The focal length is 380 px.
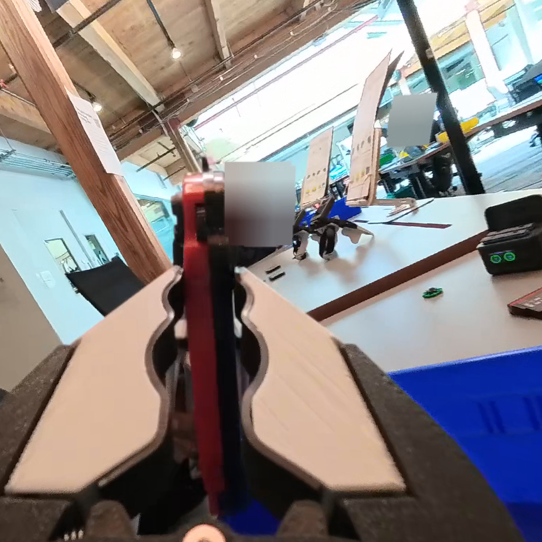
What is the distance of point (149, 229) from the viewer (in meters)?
2.012

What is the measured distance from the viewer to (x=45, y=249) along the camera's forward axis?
14.218 feet

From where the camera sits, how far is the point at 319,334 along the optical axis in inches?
3.96

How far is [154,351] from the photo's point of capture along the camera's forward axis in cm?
9.0

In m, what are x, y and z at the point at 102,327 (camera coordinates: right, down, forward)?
(-0.045, 0.015, 0.094)

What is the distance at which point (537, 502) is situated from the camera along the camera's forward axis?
256mm

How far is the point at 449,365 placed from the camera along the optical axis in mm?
261

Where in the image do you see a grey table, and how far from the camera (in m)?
(401, 306), 0.673 m

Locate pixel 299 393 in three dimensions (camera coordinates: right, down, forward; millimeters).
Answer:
(5, 27, 81)

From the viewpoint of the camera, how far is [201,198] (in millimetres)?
132

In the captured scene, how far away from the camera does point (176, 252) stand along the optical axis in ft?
0.970
